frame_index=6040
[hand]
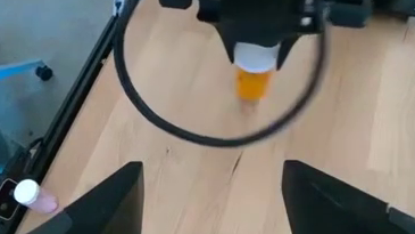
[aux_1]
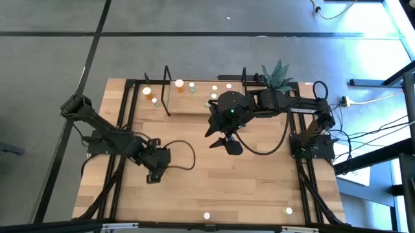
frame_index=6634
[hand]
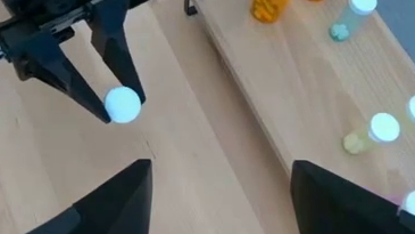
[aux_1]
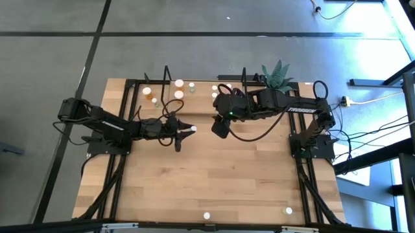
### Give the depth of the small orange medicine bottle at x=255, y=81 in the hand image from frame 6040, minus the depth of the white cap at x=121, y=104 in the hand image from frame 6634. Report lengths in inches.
7.2 in.

